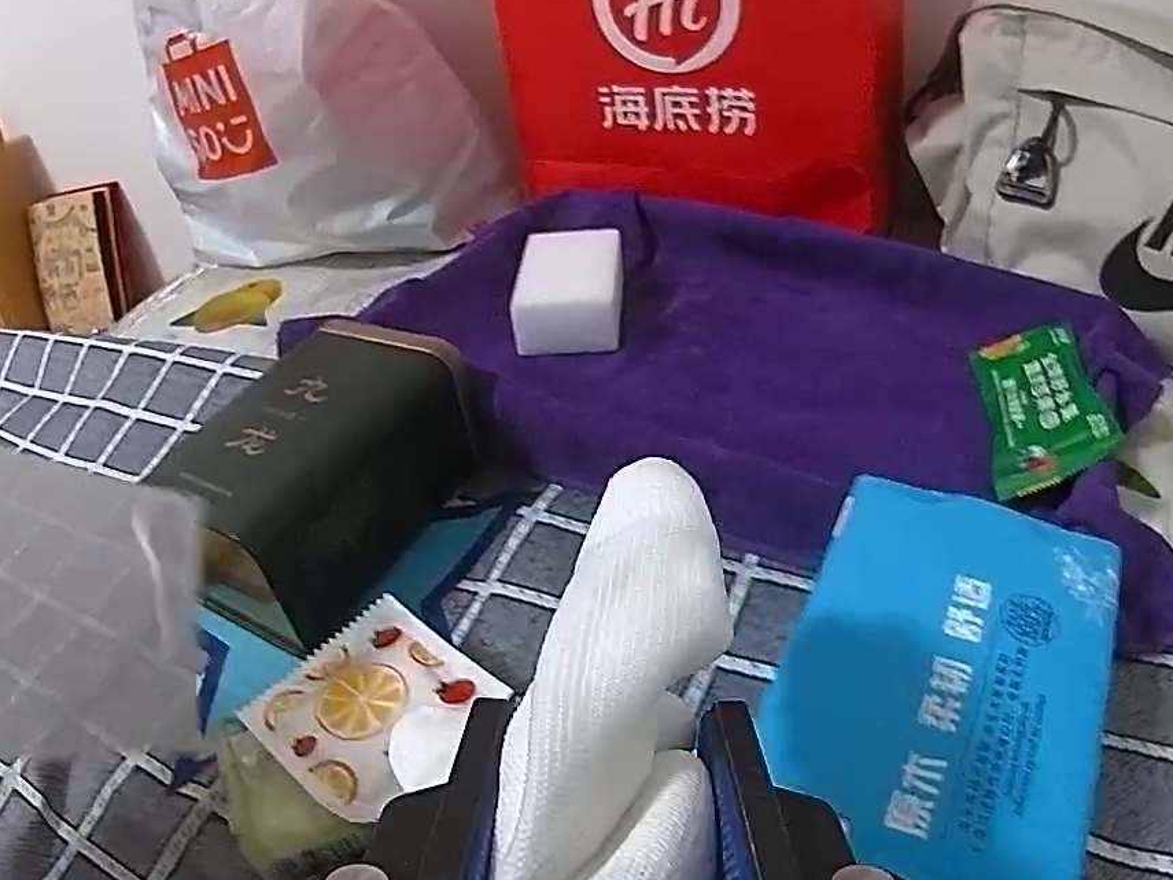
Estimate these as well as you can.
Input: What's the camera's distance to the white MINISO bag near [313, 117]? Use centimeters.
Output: 44.1 centimeters.
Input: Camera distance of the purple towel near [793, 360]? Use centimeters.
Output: Close to 39.6 centimeters.
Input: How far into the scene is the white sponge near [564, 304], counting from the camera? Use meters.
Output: About 0.395 meters from the camera.
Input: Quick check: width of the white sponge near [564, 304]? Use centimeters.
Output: Around 5.2 centimeters, I'd say.
